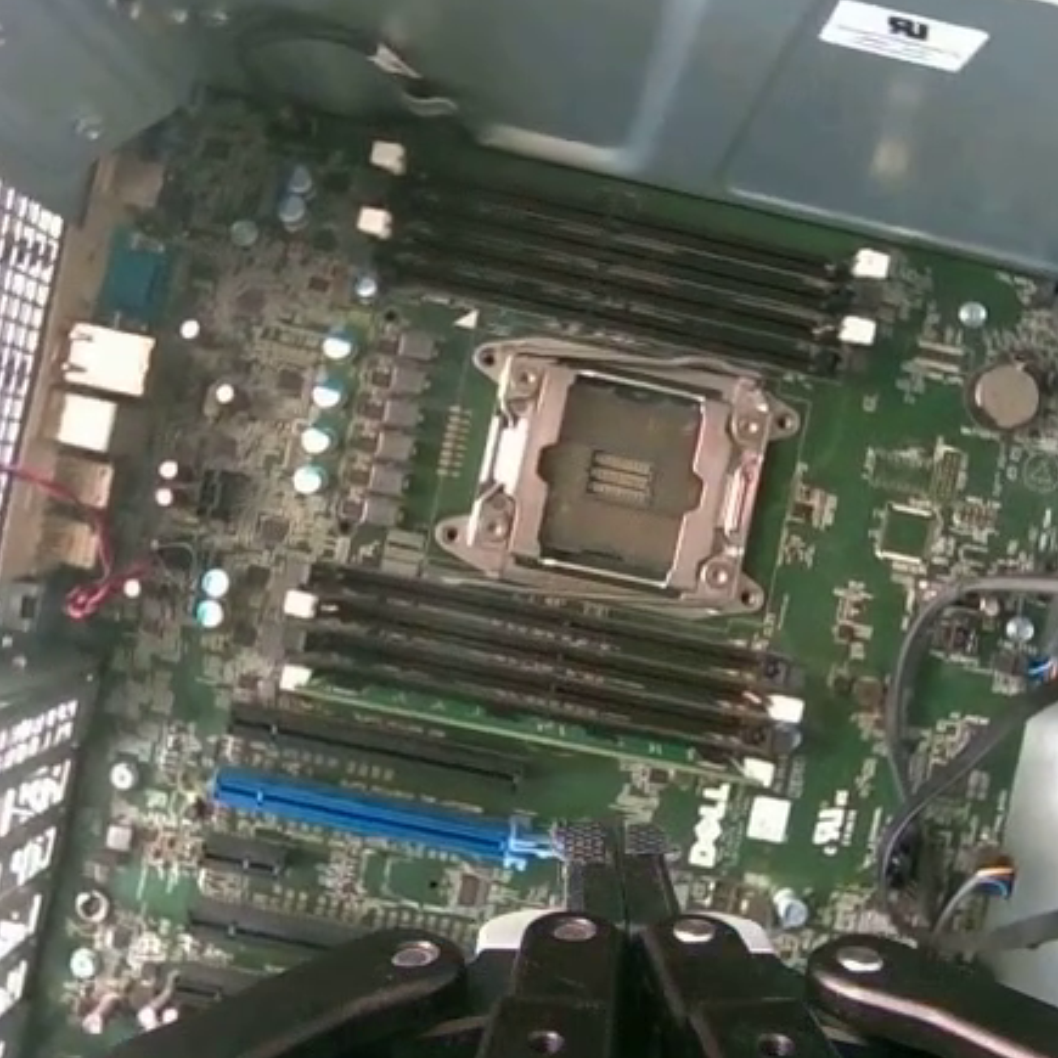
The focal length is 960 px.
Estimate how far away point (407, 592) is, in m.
0.295
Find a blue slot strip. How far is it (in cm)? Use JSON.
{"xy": [319, 806], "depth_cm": 28.9}
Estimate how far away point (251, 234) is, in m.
0.299
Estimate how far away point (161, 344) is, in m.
0.278
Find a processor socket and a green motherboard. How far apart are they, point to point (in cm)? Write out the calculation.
Processor socket: pixel (623, 456), depth ≈ 30.0 cm
Green motherboard: pixel (429, 407), depth ≈ 30.0 cm
Offset in the image plane ≈ 6.3 cm
Depth offset = 30.0 - 30.0 = 0.0 cm
Distance = √(offset in the image plane² + depth offset²) = √(6.3² + 0.0²) = 6.3 cm
